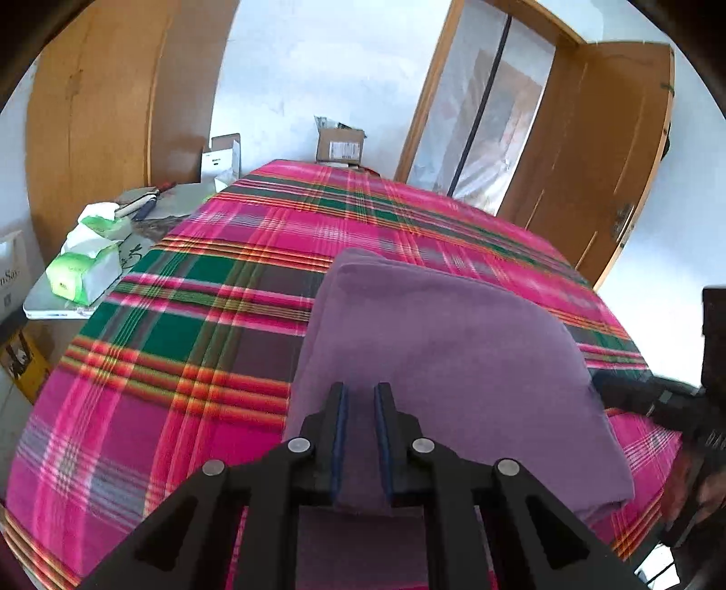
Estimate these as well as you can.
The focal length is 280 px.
Q1. Depth-wise, the spot at x=349, y=103 or the spot at x=260, y=496: which comes first?
A1. the spot at x=260, y=496

Q2. Estimate the camera's range to the spot at x=420, y=359.
A2. about 138mm

Q3. Please report the distance between the lens and the spot at x=461, y=328.
A3. about 155mm

Q4. Estimate depth: the spot at x=389, y=161.
A4. about 1212mm

Q5. distance camera the spot at x=546, y=356
A5. about 151mm

Q6. How far back from the lens is the spot at x=296, y=96?
A6. about 941mm

Q7. I need the actual distance from the spot at x=420, y=359 to the spot at x=260, y=496, not the on-screen one.
A7. about 102mm

